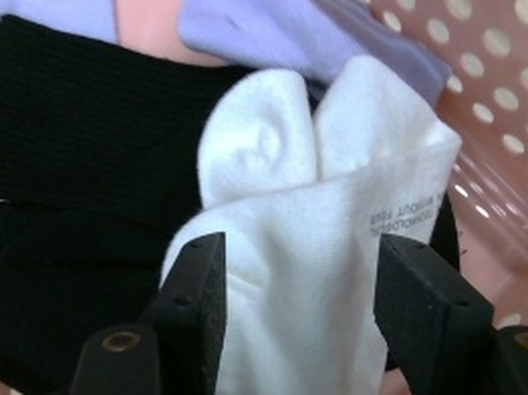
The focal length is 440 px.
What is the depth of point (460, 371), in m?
0.072
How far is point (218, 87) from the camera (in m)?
0.168
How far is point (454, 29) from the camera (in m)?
0.129
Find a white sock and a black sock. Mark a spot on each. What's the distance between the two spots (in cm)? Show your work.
White sock: pixel (313, 202), depth ≈ 10.6 cm
Black sock: pixel (69, 132), depth ≈ 17.3 cm
Difference in the image plane ≈ 9.5 cm
Depth difference = 17.3 - 10.6 = 6.7 cm
Total distance = √(difference in the image plane² + depth difference²) = √(9.5² + 6.7²) = 11.6 cm
